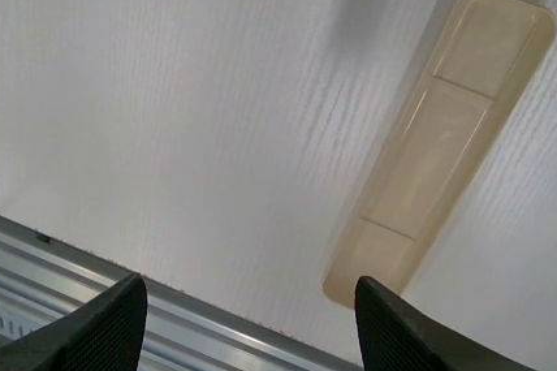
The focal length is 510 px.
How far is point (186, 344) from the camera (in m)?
0.43
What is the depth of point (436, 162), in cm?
28.7
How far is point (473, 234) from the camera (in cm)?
30.9
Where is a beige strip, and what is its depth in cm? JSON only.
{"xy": [496, 37], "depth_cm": 24.9}
